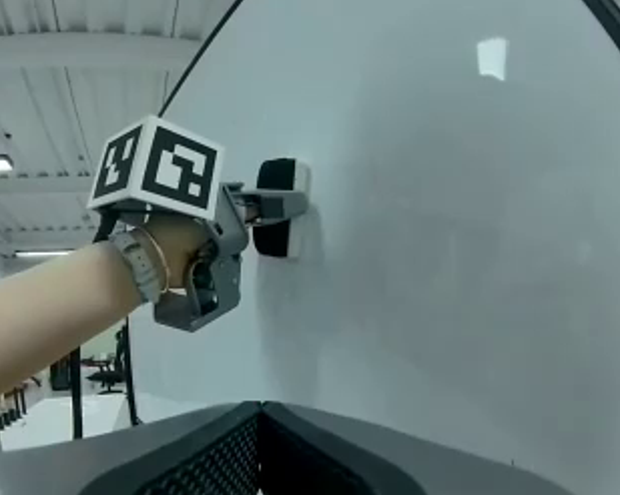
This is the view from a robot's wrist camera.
The z-distance from the camera to pixel x=175, y=407 is 53.8 cm.
From the camera's viewpoint, the closer of pixel x=11, y=81 and pixel x=75, y=163 is pixel x=11, y=81.
Relative to the camera, pixel x=426, y=175 is deeper than pixel x=131, y=171 by 6.8 cm.
